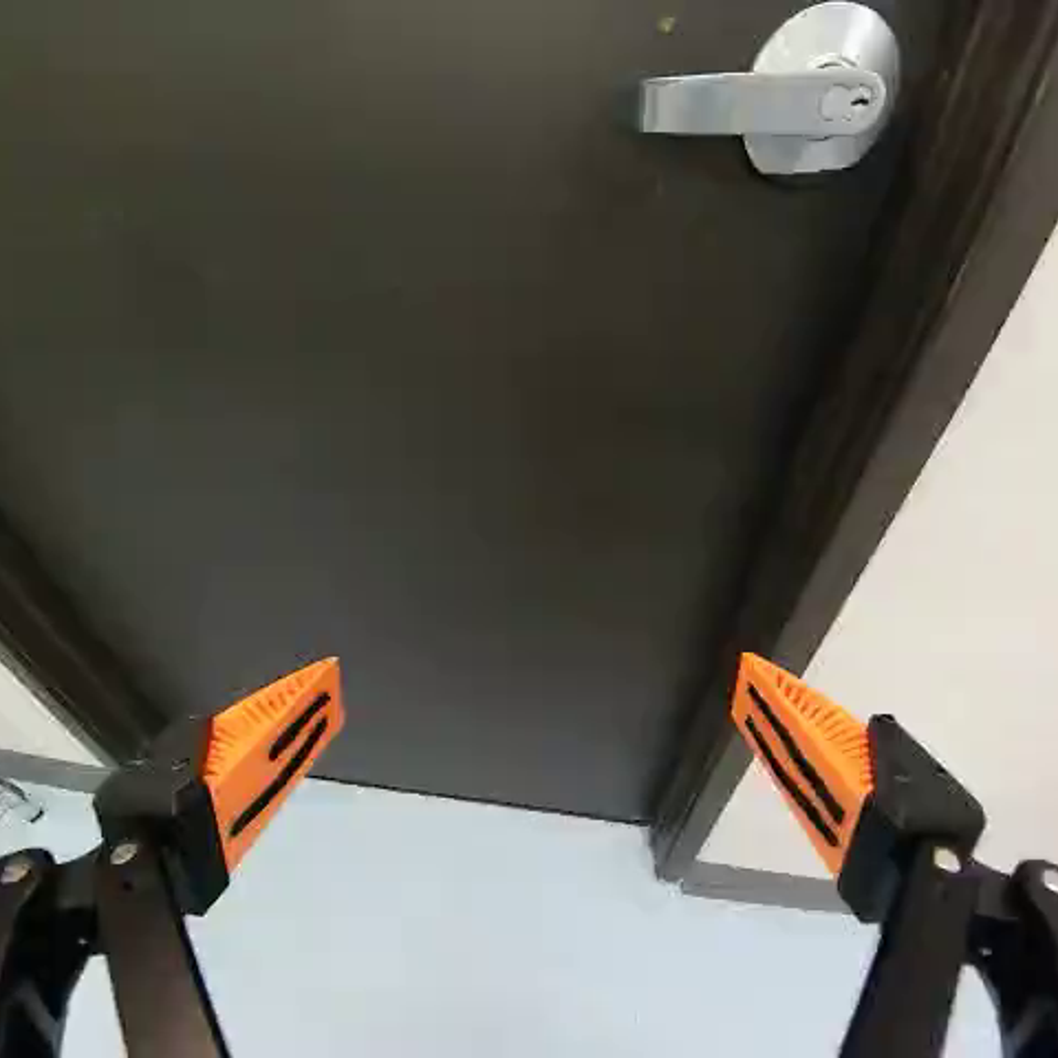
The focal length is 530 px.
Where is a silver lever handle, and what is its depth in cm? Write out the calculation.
Position in the image: (832, 100)
Edge pixels: (640, 101), (884, 101)
Span in the image = 884 - 640 = 244 px
Real span ≈ 12.3 cm
Depth = focal length × real span / span in the image = 530 × 12.3 / 244 = 26.7 cm
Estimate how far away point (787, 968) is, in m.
0.837
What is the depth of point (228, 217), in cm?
40.8
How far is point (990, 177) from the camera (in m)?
0.264
